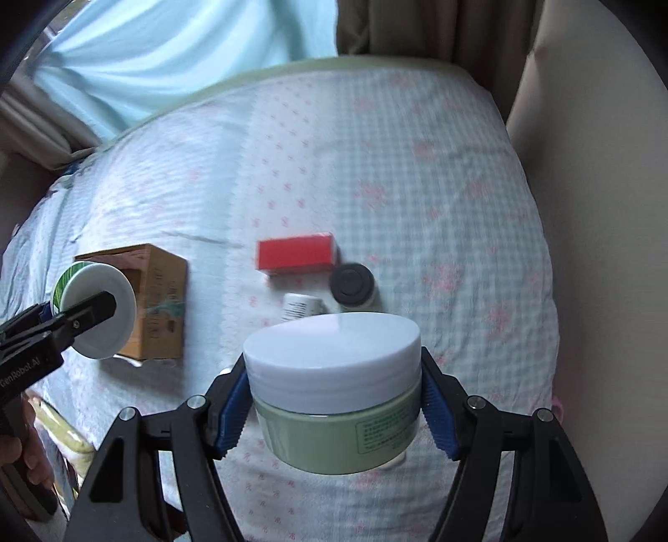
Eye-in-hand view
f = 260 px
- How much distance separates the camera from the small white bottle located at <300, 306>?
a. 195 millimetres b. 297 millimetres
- b. 297 millimetres
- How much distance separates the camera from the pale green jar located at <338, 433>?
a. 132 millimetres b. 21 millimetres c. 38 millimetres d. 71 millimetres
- d. 71 millimetres
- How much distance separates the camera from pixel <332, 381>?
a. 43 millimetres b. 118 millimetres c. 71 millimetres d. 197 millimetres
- c. 71 millimetres
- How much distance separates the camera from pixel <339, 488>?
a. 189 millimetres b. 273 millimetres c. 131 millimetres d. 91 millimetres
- b. 273 millimetres
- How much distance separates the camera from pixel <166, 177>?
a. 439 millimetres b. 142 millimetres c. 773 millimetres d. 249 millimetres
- a. 439 millimetres
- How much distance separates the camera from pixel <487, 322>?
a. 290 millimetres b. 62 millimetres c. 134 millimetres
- a. 290 millimetres
